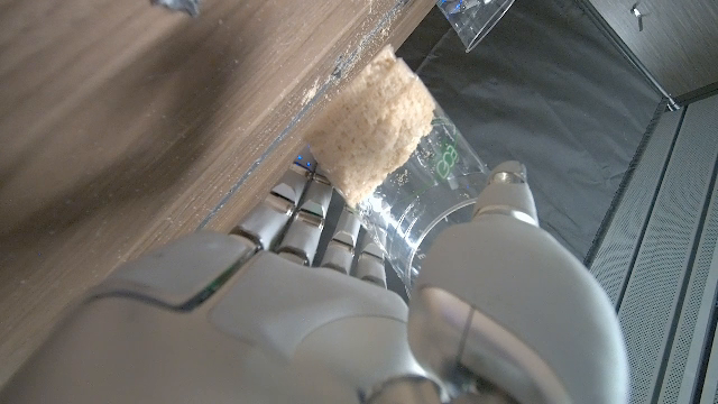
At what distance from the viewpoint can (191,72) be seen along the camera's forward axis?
119 mm

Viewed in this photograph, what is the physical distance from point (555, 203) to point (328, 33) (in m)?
0.828

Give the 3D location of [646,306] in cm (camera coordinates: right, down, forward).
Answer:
(132.3, 41.4, 116.4)

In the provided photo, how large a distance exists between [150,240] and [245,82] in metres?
0.136

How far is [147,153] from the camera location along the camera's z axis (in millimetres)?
129

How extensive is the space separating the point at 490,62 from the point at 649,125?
2.175 ft

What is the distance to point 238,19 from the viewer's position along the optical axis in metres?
0.123

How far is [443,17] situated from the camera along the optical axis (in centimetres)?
71.0

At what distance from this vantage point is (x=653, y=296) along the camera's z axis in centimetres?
118.4

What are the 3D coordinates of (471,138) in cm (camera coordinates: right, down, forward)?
(30.5, -18.8, 70.1)

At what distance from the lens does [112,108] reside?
97mm

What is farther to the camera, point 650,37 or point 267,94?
point 650,37

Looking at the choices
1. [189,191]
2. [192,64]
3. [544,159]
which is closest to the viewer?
[192,64]

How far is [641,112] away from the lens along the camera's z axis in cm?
87.4

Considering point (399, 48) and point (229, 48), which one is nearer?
point (229, 48)

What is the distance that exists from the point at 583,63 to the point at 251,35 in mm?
1110

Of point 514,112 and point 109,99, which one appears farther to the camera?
point 514,112

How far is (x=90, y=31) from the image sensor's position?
0.076 m

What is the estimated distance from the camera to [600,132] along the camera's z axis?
82.2 cm

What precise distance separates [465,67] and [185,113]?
769 millimetres

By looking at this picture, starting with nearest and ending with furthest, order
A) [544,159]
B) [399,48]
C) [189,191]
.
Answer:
[189,191], [399,48], [544,159]

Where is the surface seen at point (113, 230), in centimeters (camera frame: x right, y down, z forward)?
(-14.7, 1.1, 14.7)

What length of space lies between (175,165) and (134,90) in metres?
0.067
